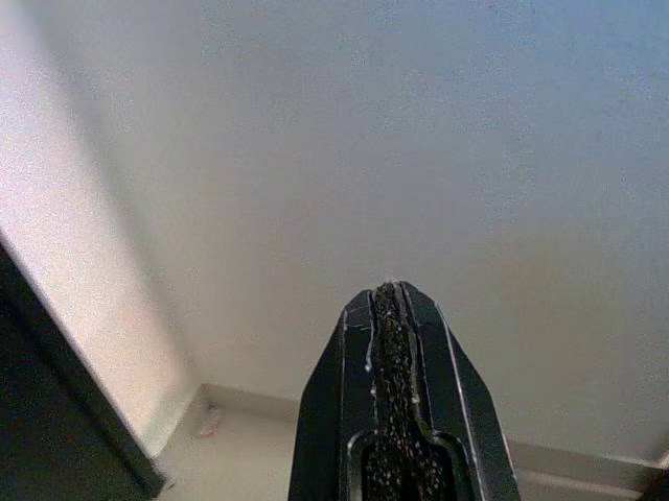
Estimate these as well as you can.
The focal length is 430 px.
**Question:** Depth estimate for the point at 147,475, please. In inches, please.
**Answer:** 31.2 inches.

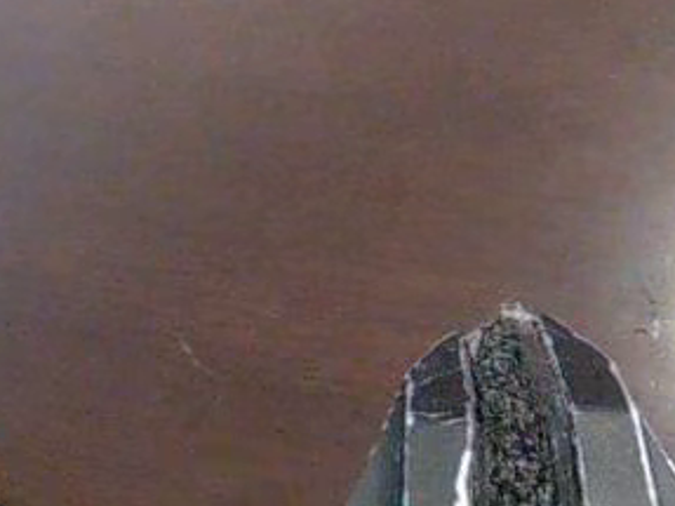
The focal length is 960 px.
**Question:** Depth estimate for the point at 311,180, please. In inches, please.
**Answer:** 9.5 inches.

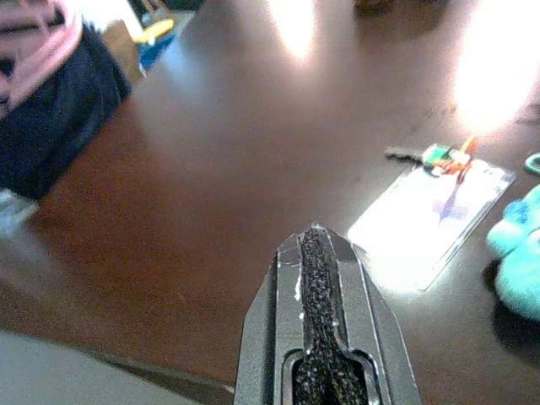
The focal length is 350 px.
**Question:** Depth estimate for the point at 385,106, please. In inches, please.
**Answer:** 12.4 inches.

